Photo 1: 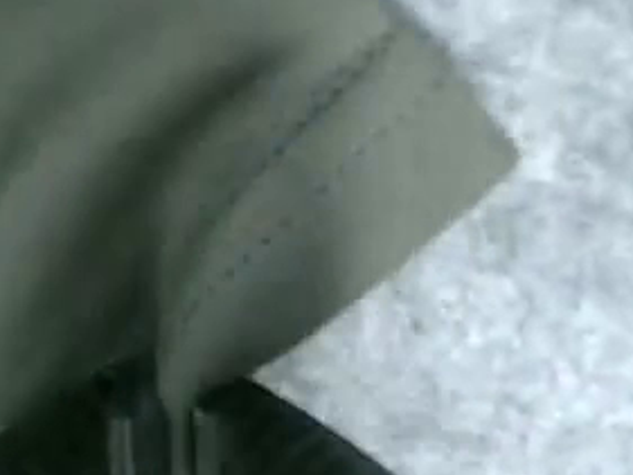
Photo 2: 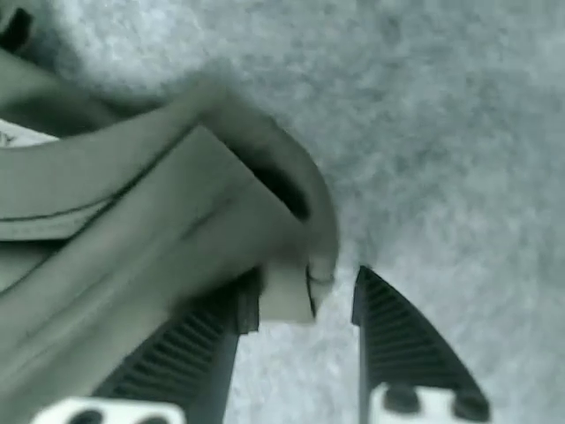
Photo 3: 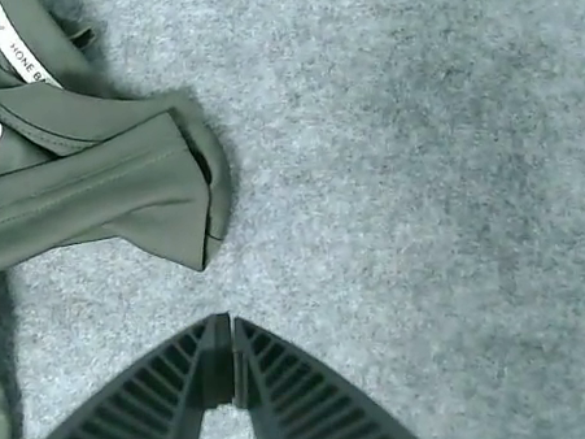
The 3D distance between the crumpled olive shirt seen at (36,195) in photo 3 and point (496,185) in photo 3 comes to 20cm.
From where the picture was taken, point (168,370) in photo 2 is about 9cm away.
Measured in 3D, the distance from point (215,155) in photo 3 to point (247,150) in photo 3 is 2cm.
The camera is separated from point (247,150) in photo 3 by 27cm.
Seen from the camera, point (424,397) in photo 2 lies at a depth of 8cm.
